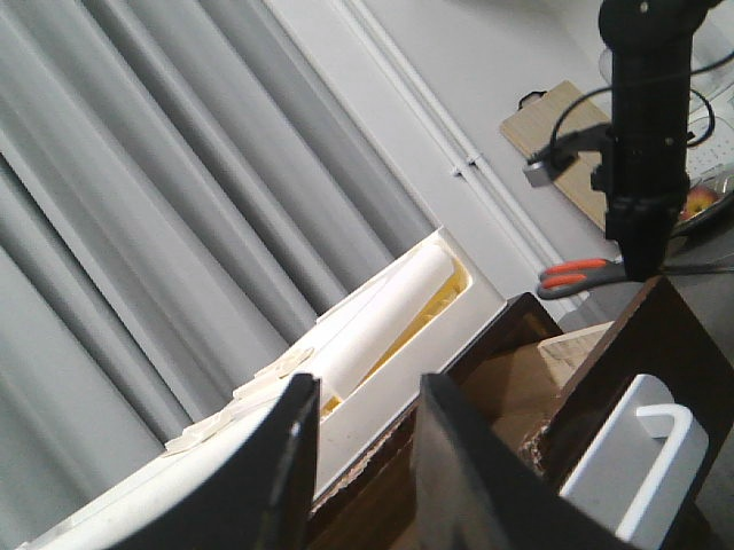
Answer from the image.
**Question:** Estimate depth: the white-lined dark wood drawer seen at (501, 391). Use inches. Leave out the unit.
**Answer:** 16.3

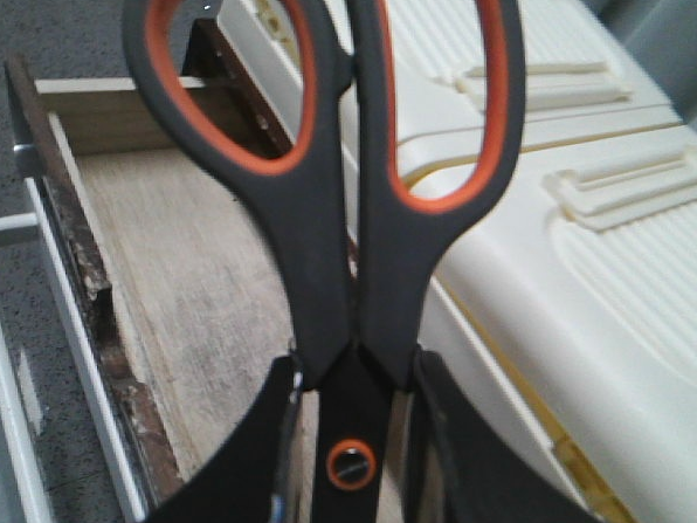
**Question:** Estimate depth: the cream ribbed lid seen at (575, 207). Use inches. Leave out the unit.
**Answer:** 8.9

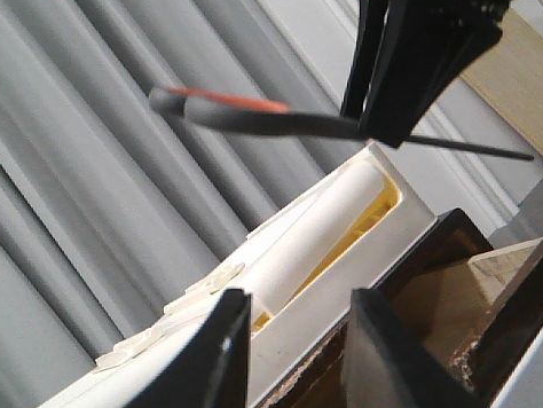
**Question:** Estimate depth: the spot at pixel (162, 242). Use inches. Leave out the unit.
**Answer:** 32.9

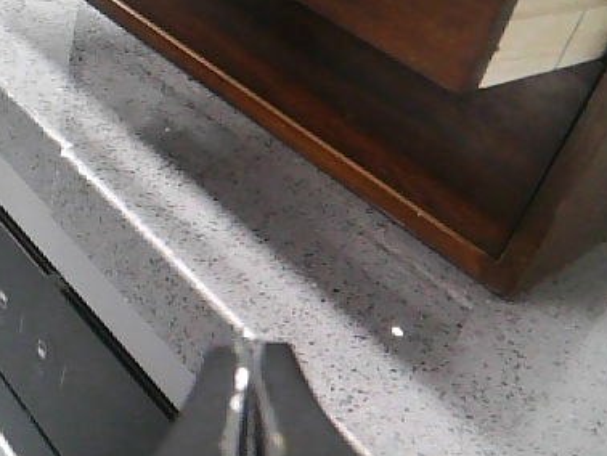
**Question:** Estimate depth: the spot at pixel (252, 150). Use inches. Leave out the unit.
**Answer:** 16.5

